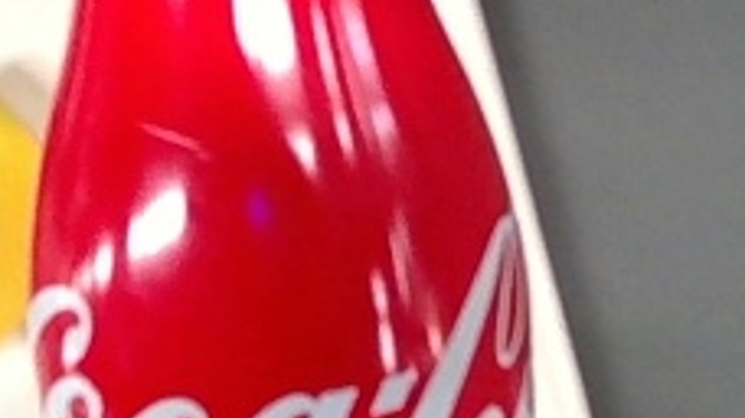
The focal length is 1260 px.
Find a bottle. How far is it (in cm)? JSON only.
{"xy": [282, 354], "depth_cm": 10.7}
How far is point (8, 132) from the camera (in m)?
0.350
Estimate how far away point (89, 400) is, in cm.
11.4
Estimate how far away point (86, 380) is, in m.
0.114
